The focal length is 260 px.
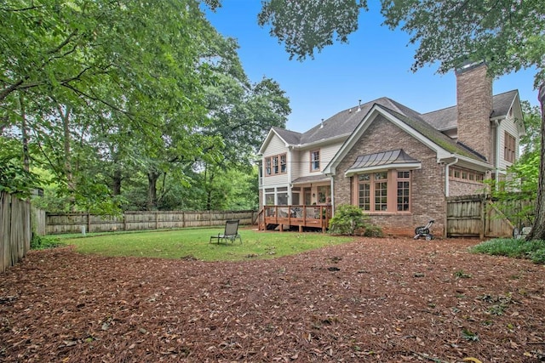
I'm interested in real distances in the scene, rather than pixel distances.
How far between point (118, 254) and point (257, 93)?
19796 mm

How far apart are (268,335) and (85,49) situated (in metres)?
5.98

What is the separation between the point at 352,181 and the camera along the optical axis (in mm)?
13477

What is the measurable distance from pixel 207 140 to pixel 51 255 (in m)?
5.81

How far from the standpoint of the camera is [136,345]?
259cm

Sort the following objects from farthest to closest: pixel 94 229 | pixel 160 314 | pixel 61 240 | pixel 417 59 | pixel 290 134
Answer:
pixel 290 134, pixel 94 229, pixel 61 240, pixel 417 59, pixel 160 314

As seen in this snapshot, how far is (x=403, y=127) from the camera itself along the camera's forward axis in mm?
11773

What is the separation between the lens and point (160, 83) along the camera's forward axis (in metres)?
4.87

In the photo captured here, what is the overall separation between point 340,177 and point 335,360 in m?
12.4

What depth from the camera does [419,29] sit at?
18.2 feet

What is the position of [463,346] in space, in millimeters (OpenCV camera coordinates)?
(1799, 1554, 2428)

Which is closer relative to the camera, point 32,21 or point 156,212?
point 32,21

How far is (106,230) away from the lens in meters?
16.5

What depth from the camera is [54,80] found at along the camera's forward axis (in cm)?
365

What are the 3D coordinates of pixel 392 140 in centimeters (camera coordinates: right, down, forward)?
(572, -196, 1234)

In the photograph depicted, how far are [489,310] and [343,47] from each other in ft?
17.8

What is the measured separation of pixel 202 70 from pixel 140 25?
6.15 ft

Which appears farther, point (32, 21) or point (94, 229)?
point (94, 229)

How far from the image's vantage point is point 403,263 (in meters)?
5.61

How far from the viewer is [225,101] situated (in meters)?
20.2

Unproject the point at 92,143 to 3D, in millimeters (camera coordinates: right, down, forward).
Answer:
(-11408, -2427, 16344)

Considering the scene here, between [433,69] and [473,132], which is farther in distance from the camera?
[473,132]

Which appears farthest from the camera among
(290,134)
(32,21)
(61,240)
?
(290,134)
